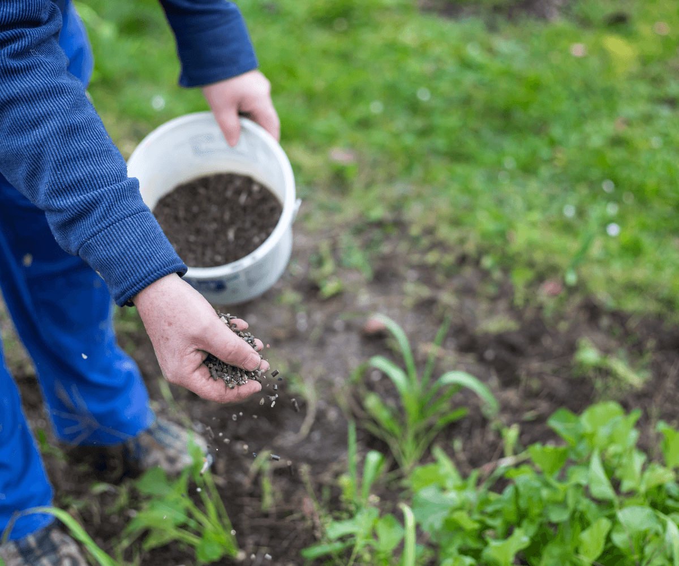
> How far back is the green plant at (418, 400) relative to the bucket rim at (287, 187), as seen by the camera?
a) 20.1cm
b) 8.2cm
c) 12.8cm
a
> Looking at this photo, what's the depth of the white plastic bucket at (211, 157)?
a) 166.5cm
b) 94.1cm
b
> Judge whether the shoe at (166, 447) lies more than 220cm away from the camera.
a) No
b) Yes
a
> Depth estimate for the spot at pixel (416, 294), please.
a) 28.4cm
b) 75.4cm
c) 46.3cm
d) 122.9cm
d
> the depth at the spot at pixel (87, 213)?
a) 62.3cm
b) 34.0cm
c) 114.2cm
a
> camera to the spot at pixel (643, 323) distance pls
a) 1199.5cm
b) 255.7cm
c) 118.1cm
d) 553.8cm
c
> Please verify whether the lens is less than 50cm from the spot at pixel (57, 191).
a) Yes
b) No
b
